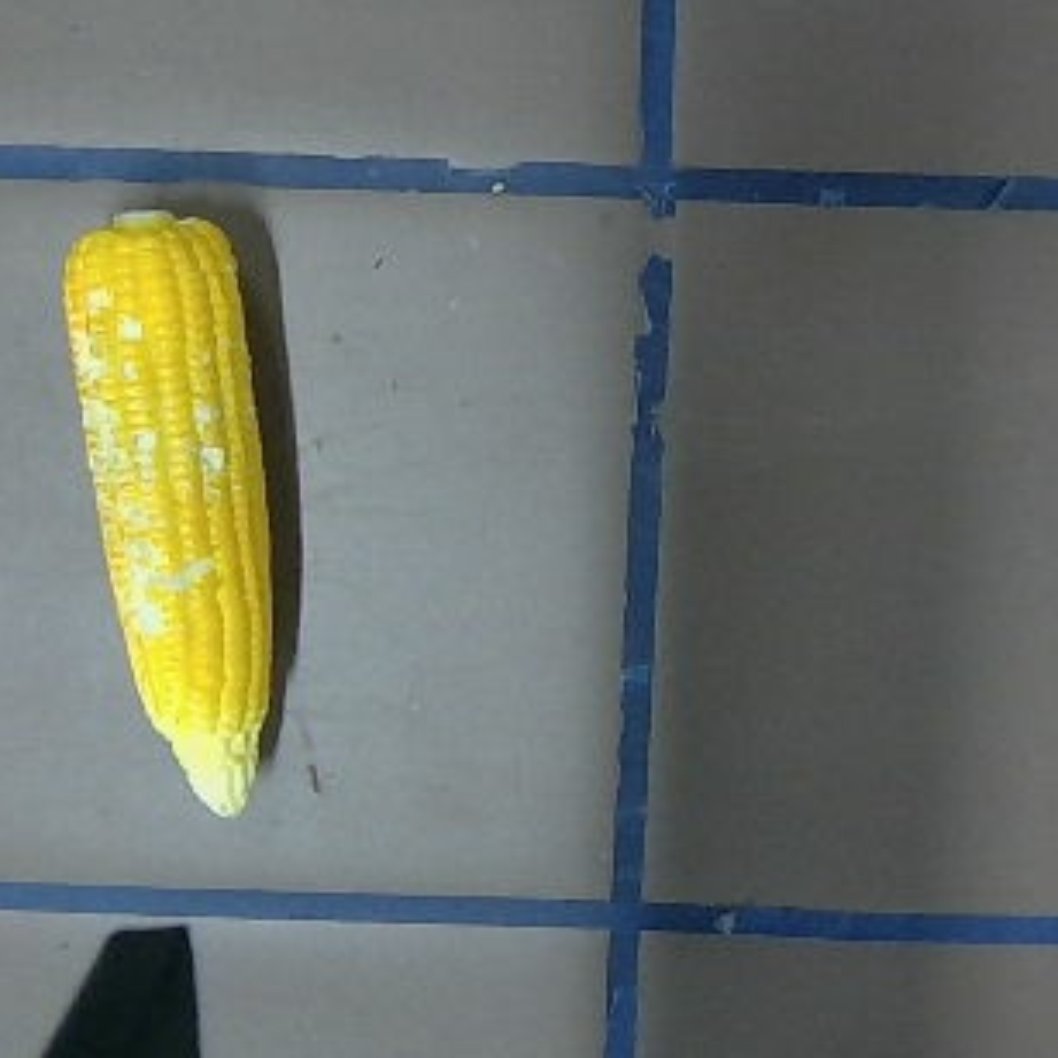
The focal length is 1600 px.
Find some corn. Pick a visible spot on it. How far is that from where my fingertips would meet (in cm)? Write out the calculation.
Where the fingertips would meet: at (670, 958), depth ≈ 16.0 cm
Corn: at (149, 284), depth ≈ 43.8 cm
Forward = object depth - fingertip depth = 43.8 - 16.0 = 27.8 cm
Right of the fingertips ≈ -12.1 cm
Down from the fingertips ≈ -8.5 cm
Straight-line distance = sqrt(forward^2 + right^2 + down^2) = sqrt(27.8^2 + (-12.1)^2 + (-8.5)^2) = 31.5 cm
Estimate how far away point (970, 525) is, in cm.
49.7
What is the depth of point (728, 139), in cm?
47.5
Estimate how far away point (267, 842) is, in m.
0.518
